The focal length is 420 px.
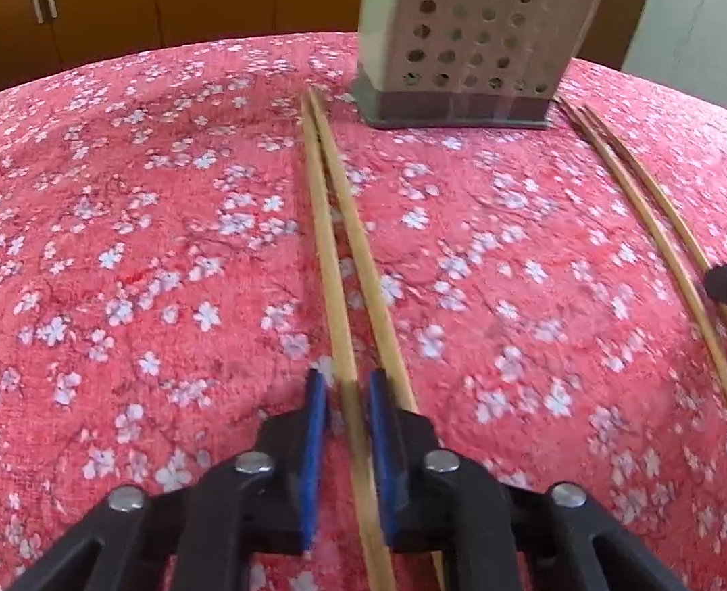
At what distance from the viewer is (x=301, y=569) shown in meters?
0.099

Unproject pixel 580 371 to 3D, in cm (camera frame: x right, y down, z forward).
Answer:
(8.4, 3.0, 14.3)

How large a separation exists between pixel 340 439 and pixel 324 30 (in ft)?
4.685

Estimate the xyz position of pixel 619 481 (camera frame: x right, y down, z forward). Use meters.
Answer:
(0.093, 0.067, 0.119)

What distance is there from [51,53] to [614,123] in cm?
156.8

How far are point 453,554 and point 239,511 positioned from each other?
3.7cm

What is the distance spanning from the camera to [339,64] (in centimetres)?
25.9

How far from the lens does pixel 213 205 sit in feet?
0.562

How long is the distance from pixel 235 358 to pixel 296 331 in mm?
23

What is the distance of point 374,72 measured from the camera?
0.203 m

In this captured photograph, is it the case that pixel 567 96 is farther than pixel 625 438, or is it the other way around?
pixel 567 96

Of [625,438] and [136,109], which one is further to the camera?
[136,109]

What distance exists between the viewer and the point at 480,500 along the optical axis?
6.8 cm

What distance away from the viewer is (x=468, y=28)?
0.179 m

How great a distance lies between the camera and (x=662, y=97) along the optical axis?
0.367m

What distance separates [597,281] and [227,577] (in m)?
0.183

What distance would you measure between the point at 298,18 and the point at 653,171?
50.49 inches

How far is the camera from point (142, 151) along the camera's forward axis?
0.190m

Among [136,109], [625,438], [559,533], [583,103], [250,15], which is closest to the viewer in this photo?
[559,533]

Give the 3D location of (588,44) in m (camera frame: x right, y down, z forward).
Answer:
(0.990, -1.067, 1.362)

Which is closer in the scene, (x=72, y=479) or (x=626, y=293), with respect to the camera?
(x=72, y=479)

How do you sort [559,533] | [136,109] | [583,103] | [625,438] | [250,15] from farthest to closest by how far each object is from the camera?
[250,15], [583,103], [136,109], [625,438], [559,533]

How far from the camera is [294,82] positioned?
23.9 cm
